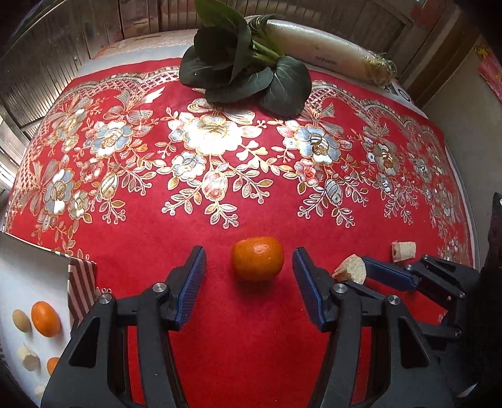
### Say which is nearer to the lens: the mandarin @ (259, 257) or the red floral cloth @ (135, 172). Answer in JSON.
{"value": "mandarin"}

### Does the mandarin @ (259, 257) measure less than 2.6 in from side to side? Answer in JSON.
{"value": true}

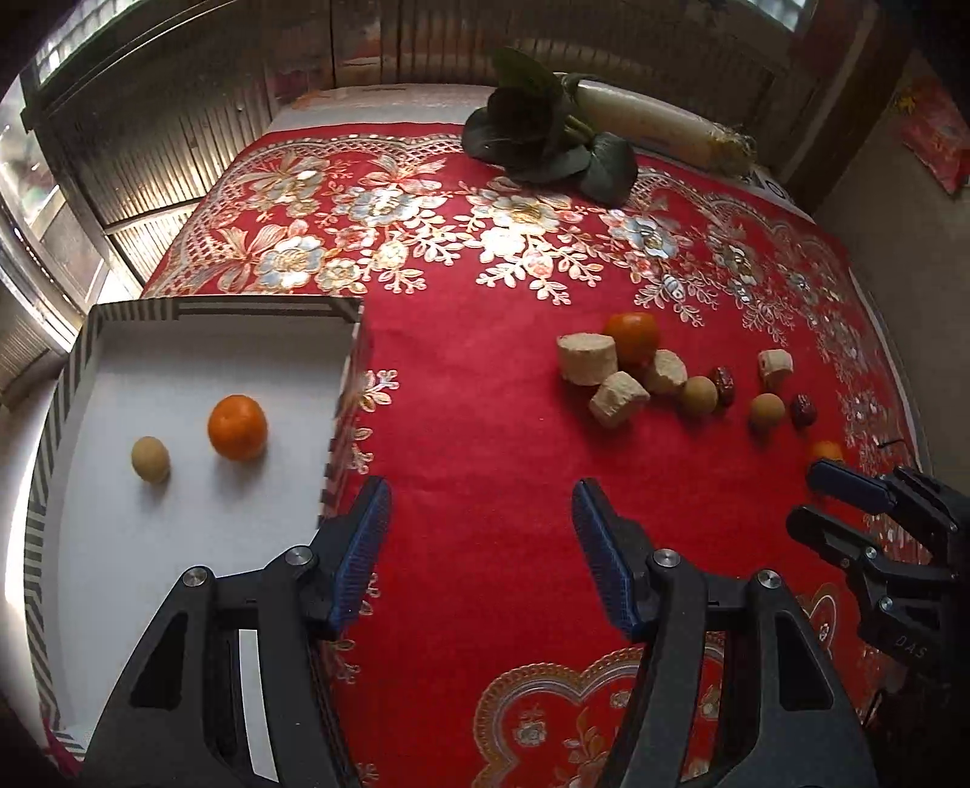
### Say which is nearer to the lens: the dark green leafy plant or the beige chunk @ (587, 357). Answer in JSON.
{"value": "beige chunk"}

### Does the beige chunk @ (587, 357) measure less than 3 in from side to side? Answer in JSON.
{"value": true}

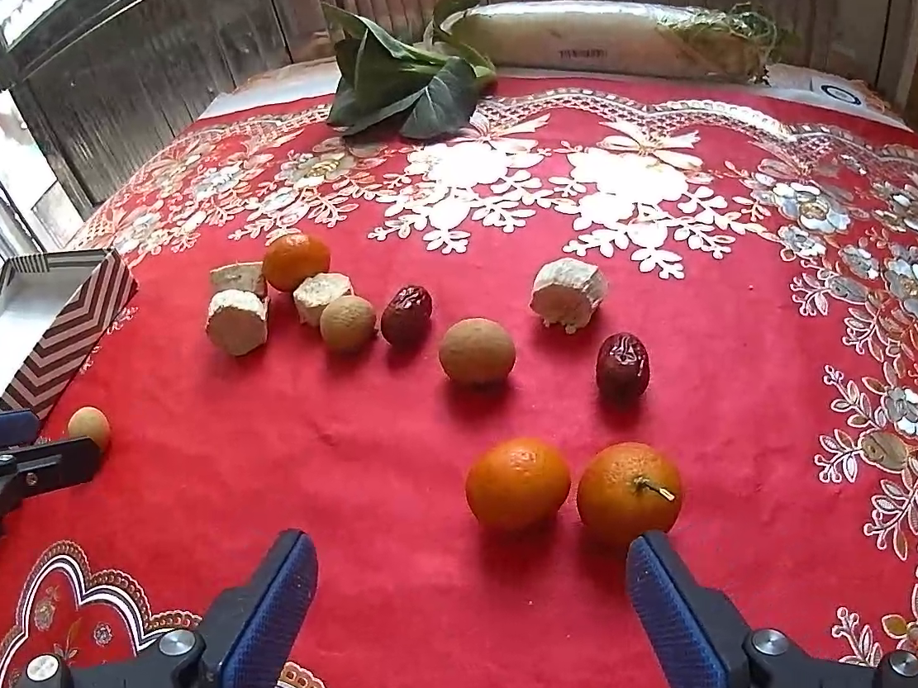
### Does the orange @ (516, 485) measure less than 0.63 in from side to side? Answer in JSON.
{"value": false}

